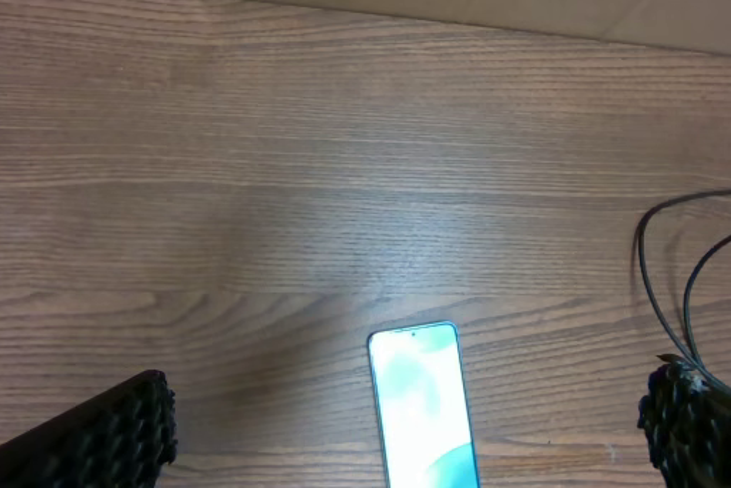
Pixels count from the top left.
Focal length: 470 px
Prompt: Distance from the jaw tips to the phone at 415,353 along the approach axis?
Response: 232 millimeters.

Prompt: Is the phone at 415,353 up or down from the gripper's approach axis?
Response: Move the gripper down.

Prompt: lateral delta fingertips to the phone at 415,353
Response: Approximately 16 millimeters right.

